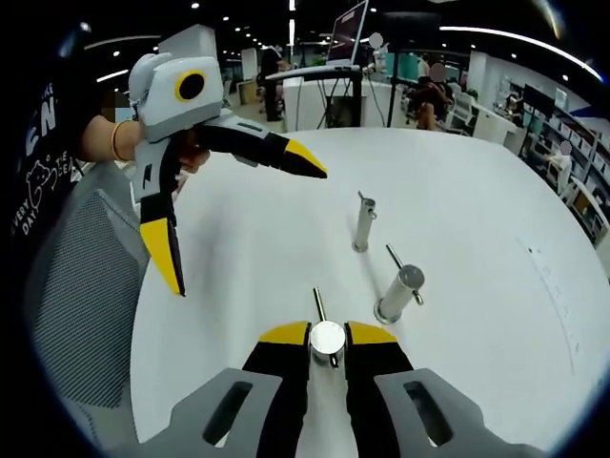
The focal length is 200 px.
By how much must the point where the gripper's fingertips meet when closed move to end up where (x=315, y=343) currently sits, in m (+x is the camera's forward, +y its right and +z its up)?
(-0.021, -0.005, -0.001)

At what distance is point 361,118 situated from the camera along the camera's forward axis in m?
1.78

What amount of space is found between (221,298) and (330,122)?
2128 mm

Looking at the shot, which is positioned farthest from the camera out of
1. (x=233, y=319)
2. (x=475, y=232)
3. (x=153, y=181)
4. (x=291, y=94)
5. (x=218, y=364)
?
(x=291, y=94)

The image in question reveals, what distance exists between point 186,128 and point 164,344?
212 millimetres

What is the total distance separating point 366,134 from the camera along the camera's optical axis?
0.47m

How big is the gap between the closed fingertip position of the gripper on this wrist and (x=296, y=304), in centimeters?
5.8

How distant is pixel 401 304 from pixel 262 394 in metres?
0.12

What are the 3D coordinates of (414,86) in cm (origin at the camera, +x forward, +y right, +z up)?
(121.8, 80.3, 122.4)

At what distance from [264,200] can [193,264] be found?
136 millimetres

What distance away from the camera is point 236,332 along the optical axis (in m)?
0.16

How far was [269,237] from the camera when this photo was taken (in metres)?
0.24

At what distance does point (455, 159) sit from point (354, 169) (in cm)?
28.6

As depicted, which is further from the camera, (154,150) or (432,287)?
(432,287)

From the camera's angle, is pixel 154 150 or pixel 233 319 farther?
pixel 233 319

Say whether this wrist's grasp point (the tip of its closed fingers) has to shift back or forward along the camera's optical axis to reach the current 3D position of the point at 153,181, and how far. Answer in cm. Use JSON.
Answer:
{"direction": "back", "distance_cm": 2.3}

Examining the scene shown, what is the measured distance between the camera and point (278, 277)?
20.0 cm

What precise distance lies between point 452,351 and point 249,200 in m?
0.32

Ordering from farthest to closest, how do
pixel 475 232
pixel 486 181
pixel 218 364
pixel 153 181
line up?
1. pixel 486 181
2. pixel 475 232
3. pixel 218 364
4. pixel 153 181

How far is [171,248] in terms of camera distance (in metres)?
0.09

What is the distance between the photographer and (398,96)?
153.3 cm

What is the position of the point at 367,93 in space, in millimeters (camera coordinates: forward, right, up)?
(1563, 474, 1341)

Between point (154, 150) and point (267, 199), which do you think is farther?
point (267, 199)

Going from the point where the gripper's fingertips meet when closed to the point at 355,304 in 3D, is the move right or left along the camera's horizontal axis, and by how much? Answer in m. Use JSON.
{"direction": "right", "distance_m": 0.030}

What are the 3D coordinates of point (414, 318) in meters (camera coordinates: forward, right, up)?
(0.162, 0.090, -0.080)

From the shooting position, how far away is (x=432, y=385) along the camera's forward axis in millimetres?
42

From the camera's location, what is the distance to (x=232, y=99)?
146.20 inches
